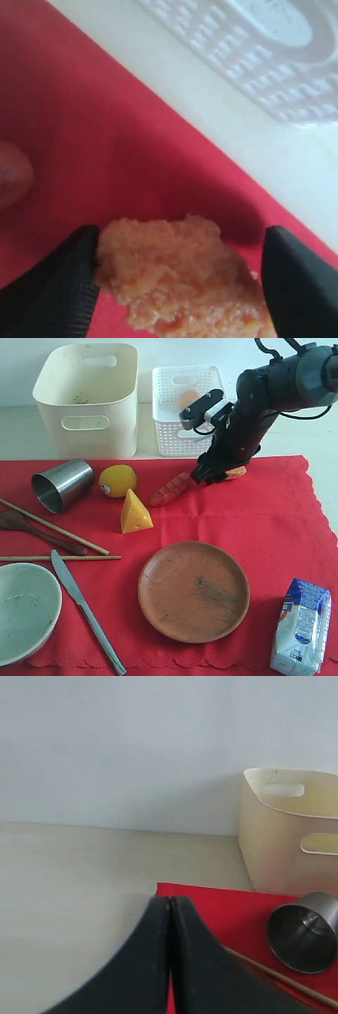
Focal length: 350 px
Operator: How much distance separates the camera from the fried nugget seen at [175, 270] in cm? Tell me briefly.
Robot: It's 10.7 cm away.
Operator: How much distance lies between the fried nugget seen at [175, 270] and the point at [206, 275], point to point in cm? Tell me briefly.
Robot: Close to 1.0 cm.
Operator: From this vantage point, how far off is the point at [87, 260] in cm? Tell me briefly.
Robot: 10.5 cm.
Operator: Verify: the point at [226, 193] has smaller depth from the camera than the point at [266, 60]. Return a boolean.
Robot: false
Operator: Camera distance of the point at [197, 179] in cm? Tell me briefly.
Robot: The camera is 12.5 cm from the point at [197, 179].
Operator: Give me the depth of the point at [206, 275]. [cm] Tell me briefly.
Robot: Estimated at 10.8 cm.
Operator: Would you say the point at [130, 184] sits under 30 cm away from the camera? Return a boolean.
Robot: true
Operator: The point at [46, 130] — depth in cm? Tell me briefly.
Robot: The camera is 11.9 cm from the point at [46, 130].
